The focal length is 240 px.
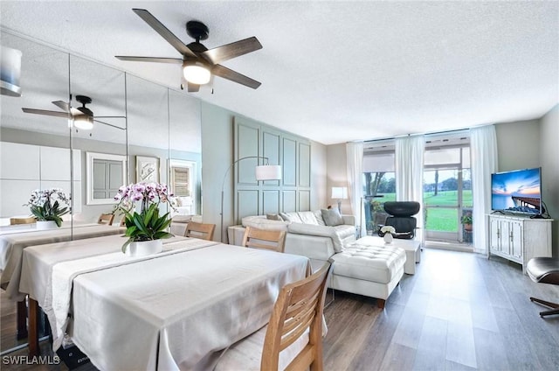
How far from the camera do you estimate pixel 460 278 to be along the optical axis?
3.34m

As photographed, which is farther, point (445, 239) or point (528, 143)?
point (445, 239)

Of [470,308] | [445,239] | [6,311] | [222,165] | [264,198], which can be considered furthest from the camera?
[445,239]

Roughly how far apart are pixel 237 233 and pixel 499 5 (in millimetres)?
3407

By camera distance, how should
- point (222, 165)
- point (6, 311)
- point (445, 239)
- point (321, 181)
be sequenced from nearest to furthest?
point (6, 311)
point (222, 165)
point (445, 239)
point (321, 181)

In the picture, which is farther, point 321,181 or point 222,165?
point 321,181

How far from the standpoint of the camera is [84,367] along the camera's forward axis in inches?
65.7

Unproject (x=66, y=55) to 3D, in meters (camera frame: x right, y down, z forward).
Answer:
(-1.91, -1.17, 2.15)

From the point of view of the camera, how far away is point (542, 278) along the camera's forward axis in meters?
2.14

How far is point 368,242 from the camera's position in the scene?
12.5 ft

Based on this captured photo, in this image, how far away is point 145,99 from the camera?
2.72 m

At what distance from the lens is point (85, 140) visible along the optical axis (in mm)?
2230

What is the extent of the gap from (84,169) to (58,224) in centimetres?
52

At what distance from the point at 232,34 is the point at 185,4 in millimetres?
408

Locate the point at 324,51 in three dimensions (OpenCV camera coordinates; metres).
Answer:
(0.41, -1.22, 2.17)

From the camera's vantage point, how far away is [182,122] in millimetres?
3115

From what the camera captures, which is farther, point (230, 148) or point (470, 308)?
point (230, 148)

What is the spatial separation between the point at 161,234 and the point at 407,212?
180 inches

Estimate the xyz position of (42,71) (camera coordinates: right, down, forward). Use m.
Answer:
(-2.04, -0.98, 2.06)

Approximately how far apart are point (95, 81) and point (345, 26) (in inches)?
93.0

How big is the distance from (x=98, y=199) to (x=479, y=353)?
11.4 feet

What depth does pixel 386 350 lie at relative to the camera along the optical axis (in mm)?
1848

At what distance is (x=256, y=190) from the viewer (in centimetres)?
430
